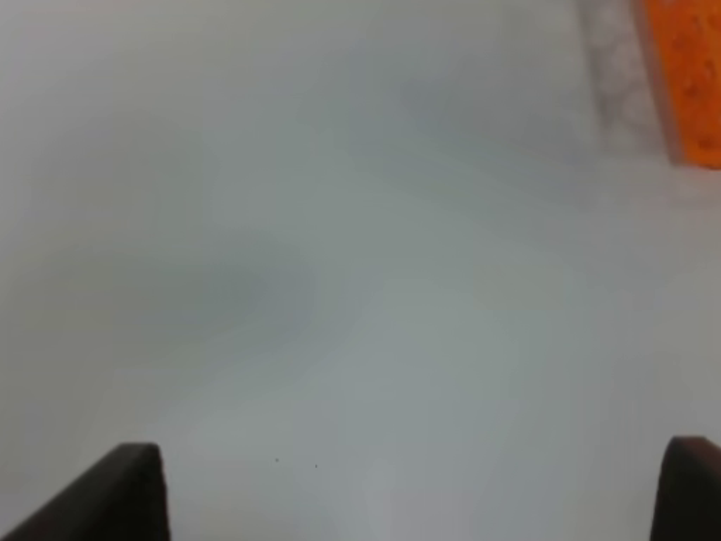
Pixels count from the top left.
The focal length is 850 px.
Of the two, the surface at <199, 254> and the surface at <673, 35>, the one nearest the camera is the surface at <199, 254>.
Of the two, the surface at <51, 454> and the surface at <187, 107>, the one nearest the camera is the surface at <51, 454>.
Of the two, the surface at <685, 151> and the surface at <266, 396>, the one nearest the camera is the surface at <266, 396>.
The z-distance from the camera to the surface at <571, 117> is 45.1 centimeters.
